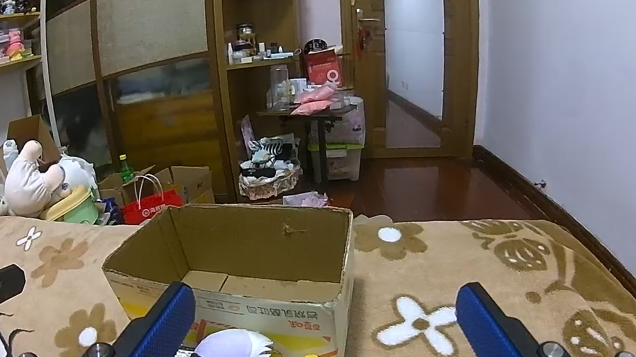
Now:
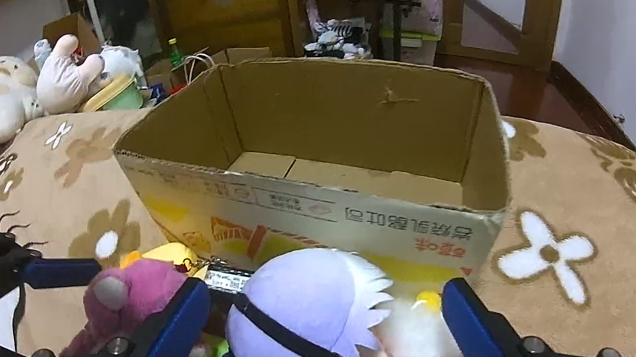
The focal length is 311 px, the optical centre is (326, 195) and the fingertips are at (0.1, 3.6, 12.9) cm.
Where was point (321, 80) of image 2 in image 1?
[241, 220]
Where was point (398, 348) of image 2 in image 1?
out of view
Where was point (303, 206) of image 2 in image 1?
[225, 306]
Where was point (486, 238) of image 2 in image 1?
[327, 317]
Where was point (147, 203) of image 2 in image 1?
[125, 306]
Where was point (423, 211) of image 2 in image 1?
[287, 304]
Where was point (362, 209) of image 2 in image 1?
[255, 306]
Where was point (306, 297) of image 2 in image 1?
[227, 350]
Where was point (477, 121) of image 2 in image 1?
[346, 242]
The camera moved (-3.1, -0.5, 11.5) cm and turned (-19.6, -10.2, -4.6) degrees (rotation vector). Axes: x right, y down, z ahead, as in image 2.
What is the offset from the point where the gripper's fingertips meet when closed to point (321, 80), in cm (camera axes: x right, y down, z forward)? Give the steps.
Match in image 1: (241, 220)
Lens distortion: too large to triangulate
Estimated depth ≈ 25.0 cm
Right of the camera ≈ -0.4 cm
Down from the camera ≈ -9.7 cm
From the fingertips = (right, down, depth) - fingertips = (-0.4, -9.7, 25.0) - (0.1, 3.6, 12.9) = (-0.5, -13.3, 12.1) cm
Between the fingers? no
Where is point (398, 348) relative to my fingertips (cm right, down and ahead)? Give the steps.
Match in image 1: out of view, so can't triangulate
Estimated depth ≈ 13.6 cm
Right of the camera ≈ 3.6 cm
Down from the camera ≈ 7.5 cm
From the fingertips = (right, down, depth) - fingertips = (3.6, 7.5, 13.6) - (0.1, 3.6, 12.9) = (3.5, 3.9, 0.7) cm
Between the fingers? no
